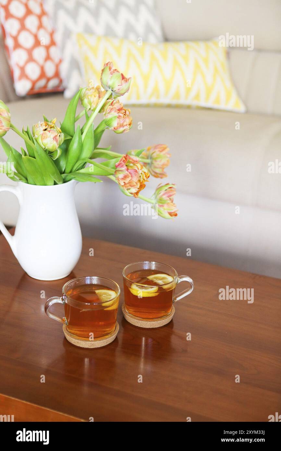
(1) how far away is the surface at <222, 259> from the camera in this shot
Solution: 1.9 m from the camera.
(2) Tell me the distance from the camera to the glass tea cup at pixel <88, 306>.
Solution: It's 1.1 m away.
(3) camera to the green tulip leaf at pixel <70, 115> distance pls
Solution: It's roughly 1.3 m from the lens.
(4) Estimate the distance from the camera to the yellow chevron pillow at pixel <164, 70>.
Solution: Somewhere near 2.2 m.
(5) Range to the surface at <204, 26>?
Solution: The camera is 2.5 m from the surface at <204, 26>.
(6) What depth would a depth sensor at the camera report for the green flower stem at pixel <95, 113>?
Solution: That's 1.3 m.
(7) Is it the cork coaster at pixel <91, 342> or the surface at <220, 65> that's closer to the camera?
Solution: I'd say the cork coaster at pixel <91, 342>.
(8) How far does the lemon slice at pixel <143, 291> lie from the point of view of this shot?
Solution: 1.2 m from the camera.
